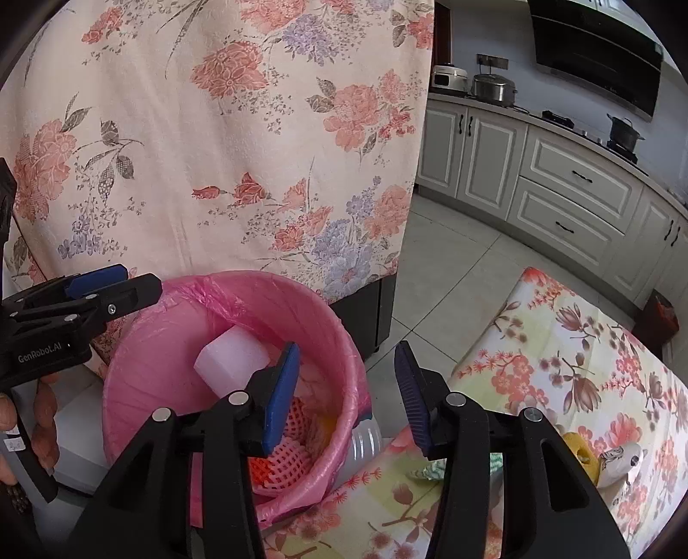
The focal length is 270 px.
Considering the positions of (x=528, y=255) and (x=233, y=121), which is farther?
(x=528, y=255)

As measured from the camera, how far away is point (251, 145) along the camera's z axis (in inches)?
10.36

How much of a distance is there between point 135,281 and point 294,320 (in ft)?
0.559

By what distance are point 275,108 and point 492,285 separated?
123.2 cm

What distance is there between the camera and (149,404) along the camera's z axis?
205 millimetres

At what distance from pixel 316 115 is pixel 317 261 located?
233 millimetres

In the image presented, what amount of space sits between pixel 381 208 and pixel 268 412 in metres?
0.478

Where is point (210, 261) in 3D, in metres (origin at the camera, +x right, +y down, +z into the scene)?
(-0.181, -0.031, 0.320)

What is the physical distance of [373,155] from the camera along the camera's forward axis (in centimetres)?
41.4

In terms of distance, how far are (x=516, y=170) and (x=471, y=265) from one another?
0.637m

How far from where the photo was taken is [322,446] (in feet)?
0.810

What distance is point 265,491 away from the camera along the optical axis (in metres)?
0.186

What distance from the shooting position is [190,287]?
24.6 cm

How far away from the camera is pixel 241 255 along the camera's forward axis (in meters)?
0.347

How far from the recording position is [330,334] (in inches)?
8.56

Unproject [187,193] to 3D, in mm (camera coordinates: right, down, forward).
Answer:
(-183, -105, 255)

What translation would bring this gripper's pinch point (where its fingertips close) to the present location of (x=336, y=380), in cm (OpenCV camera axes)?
(-1.0, 6.4, 13.5)

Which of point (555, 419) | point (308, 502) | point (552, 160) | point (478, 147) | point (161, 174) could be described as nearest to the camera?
point (308, 502)

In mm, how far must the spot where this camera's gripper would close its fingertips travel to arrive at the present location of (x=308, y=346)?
165

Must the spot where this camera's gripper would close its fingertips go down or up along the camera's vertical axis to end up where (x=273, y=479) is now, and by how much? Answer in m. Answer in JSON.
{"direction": "down", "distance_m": 0.146}

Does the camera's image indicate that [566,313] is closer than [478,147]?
Yes

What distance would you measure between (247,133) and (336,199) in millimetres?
191

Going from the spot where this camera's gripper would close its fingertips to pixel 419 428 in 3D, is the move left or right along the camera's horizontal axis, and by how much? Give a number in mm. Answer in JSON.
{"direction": "right", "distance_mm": 24}

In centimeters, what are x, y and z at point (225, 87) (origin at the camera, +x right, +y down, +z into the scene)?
(-12.8, -21.0, 20.4)

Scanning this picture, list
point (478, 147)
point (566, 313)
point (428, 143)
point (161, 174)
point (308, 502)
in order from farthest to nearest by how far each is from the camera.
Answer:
1. point (428, 143)
2. point (478, 147)
3. point (566, 313)
4. point (161, 174)
5. point (308, 502)

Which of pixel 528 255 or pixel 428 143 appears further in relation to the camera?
pixel 428 143

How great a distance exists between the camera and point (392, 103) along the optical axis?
37.0 cm
